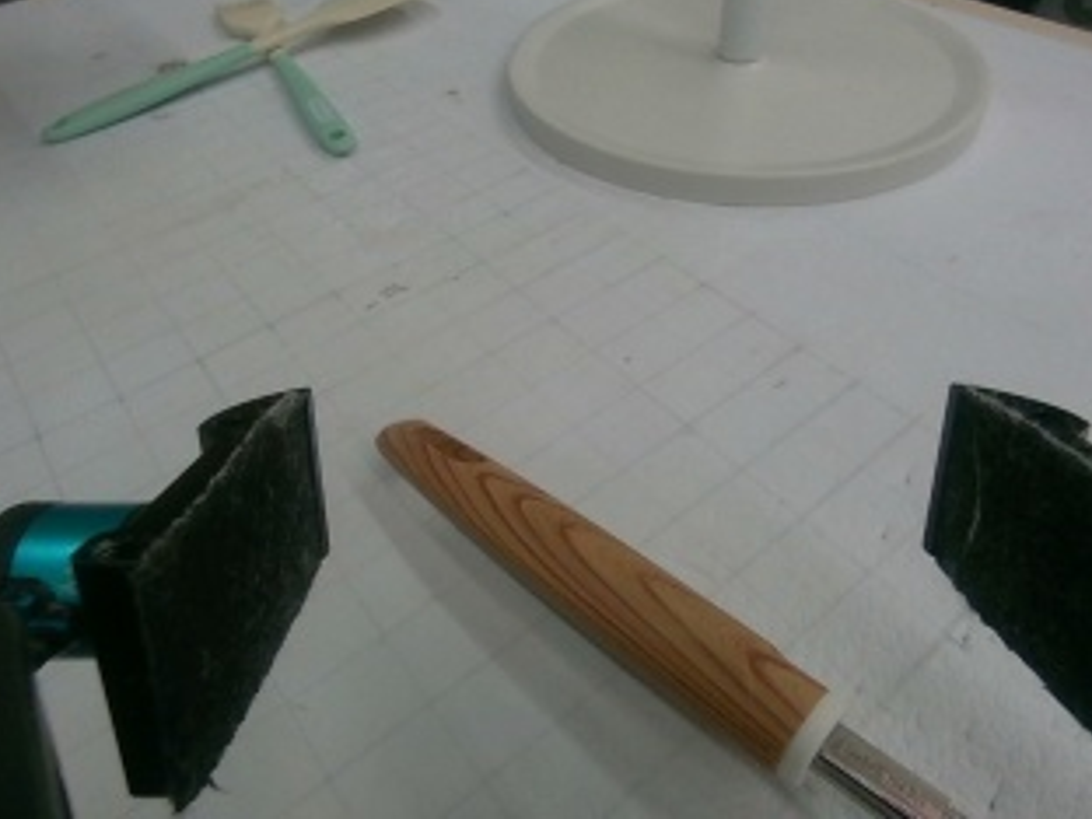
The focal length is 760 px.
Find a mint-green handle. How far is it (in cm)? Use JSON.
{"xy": [141, 96], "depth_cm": 35.1}
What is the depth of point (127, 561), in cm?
6.2
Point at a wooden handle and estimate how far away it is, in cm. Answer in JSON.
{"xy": [698, 656], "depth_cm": 14.1}
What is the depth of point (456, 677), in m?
0.16
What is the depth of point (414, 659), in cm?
16.4
